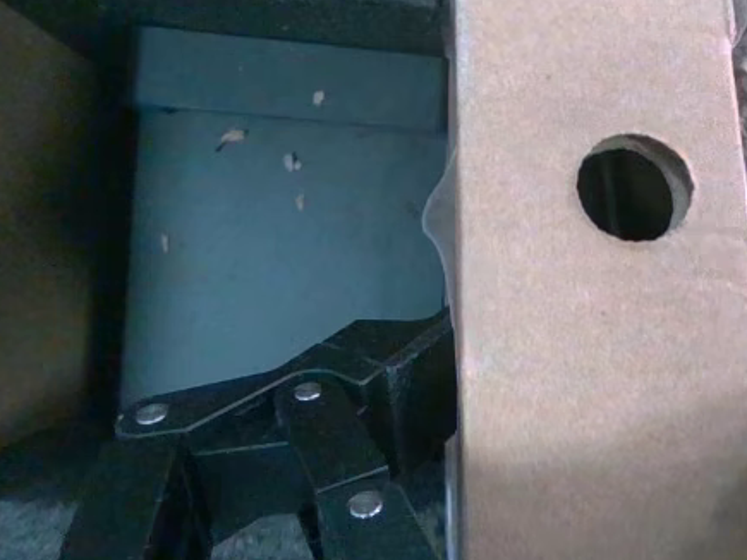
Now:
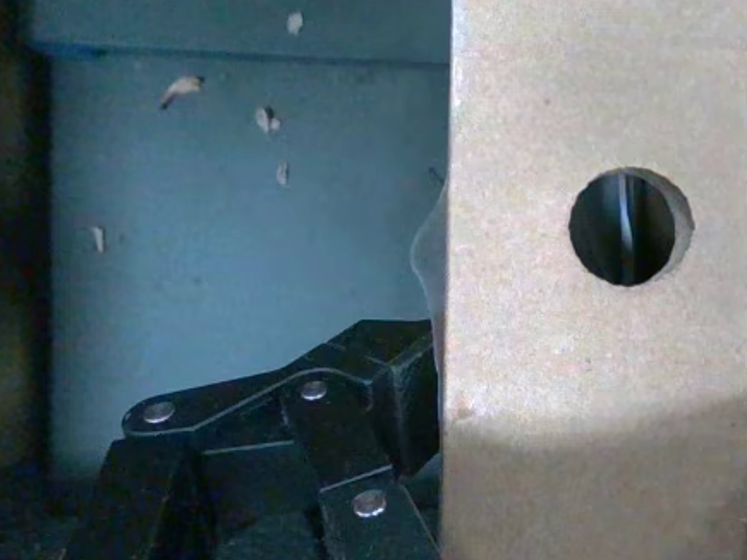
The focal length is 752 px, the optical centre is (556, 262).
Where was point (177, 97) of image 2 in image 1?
[228, 143]
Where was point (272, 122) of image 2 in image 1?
[295, 164]
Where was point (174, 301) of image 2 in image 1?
[216, 291]
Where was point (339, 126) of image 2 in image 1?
[344, 170]
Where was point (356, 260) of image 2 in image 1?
[351, 267]
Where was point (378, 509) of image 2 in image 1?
on the gripper
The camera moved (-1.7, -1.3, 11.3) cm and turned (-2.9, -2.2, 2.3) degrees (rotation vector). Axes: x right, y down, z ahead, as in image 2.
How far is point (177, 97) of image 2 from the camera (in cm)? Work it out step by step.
Same point in image 1: (228, 143)
Lens distortion: small
Without the rotation = (228, 143) rotated by (2.9, 2.2, -2.3) degrees = (254, 119)
Disparity in x = 254 − 177 = 77 px
Pixels from centre = 254 − 556 = -302 px
Depth = (focal length × move right − pixels from centre × move ahead) ÷ disparity = (752 × (-1.7) − (-302) × 11.3) ÷ 77 = (-1278.4 − (-3412.6)) ÷ 77 = 2134.2 ÷ 77 = 27.7 cm
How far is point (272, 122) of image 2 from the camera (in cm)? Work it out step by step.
Same point in image 1: (295, 164)
Lens distortion: small
Without the rotation = (295, 164) rotated by (2.9, 2.2, -2.3) degrees = (321, 136)
Disparity in x = 321 − 272 = 49 px
Pixels from centre = 321 − 556 = -235 px
Depth = (focal length × move right − pixels from centre × move ahead) ÷ disparity = (752 × (-1.7) − (-235) × 11.3) ÷ 49 = (-1278.4 − (-2655.5)) ÷ 49 = 1377.1 ÷ 49 = 28.1 cm
